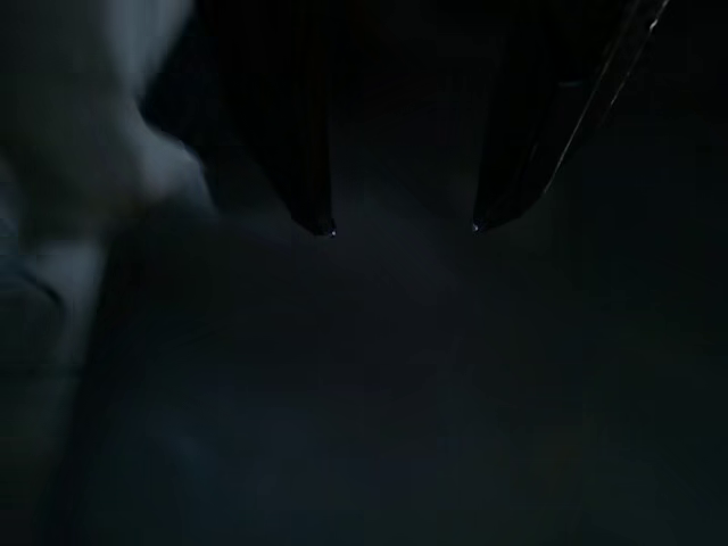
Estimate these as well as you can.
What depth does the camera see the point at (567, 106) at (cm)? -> It's roughly 6.8 centimeters from the lens.
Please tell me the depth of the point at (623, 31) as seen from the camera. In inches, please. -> Looks like 2.3 inches.
